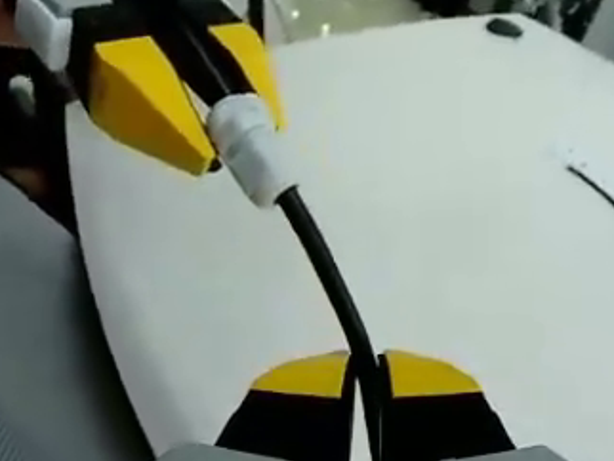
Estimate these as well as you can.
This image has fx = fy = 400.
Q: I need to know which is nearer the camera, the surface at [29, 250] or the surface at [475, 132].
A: The surface at [29, 250]
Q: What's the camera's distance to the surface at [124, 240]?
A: 36.7 cm
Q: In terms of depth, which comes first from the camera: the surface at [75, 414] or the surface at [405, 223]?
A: The surface at [75, 414]
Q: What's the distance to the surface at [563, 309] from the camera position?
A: 32.4 cm
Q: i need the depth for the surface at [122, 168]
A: 43.5 cm
